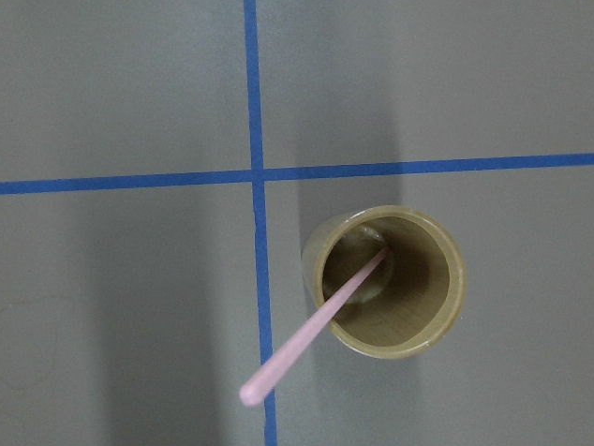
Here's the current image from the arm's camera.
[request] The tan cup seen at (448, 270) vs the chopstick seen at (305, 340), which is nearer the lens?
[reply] The chopstick.
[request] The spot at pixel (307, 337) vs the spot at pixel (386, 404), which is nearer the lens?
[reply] The spot at pixel (307, 337).
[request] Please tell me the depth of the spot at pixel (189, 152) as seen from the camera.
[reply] Approx. 349 millimeters.
